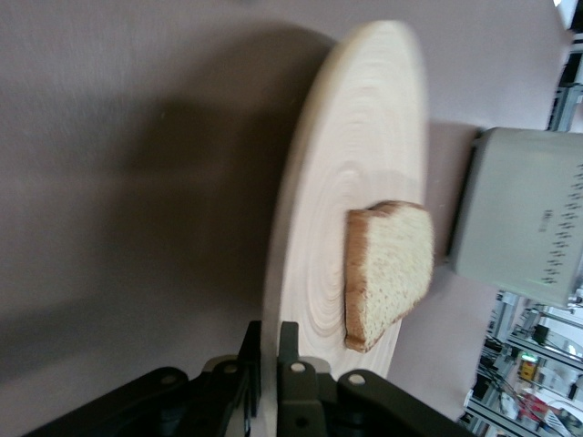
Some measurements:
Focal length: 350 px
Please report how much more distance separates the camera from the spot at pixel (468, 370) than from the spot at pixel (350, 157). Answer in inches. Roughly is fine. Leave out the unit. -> 32
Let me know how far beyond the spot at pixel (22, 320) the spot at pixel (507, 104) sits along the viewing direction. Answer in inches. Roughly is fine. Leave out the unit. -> 19
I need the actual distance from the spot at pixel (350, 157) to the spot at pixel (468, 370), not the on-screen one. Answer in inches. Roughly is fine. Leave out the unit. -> 42
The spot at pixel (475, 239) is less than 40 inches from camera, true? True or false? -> True.
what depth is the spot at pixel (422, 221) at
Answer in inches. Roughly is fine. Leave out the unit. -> 13
